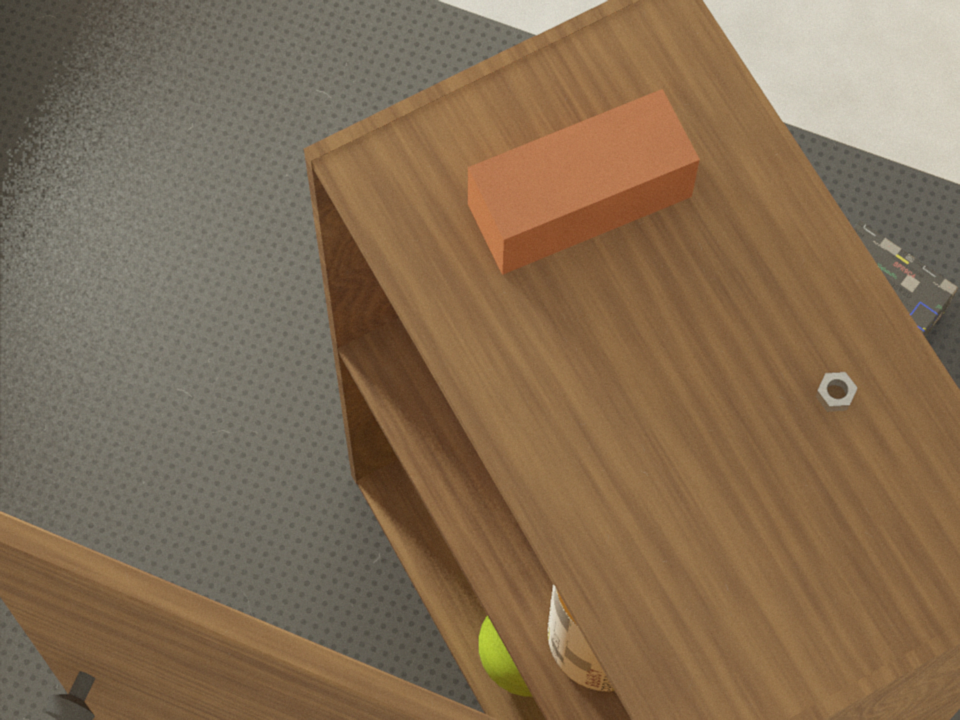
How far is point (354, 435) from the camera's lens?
1.558 m

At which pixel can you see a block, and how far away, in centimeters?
(582, 181), 111.8 centimeters

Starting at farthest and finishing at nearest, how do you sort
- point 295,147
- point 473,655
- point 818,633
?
1. point 295,147
2. point 473,655
3. point 818,633

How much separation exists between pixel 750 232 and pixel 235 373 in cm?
60.9

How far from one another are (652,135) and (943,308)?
23.52 inches

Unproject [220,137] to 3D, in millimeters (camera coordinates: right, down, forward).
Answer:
(-188, -161, 1743)

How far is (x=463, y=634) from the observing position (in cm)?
160.7

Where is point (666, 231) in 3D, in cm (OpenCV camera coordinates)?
(9.0, -6.2, 115.5)

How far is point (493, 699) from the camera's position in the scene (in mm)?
1591

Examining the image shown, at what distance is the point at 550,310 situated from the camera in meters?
1.140

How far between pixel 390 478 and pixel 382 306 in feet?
0.932

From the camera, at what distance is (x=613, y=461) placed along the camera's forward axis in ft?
3.654

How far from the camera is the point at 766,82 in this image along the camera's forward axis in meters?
2.521

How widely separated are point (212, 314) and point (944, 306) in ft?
1.678

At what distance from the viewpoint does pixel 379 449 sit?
5.282ft

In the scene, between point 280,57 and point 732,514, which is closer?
point 732,514

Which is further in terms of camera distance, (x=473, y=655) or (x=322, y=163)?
(x=473, y=655)

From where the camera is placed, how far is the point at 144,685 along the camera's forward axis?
129.3cm
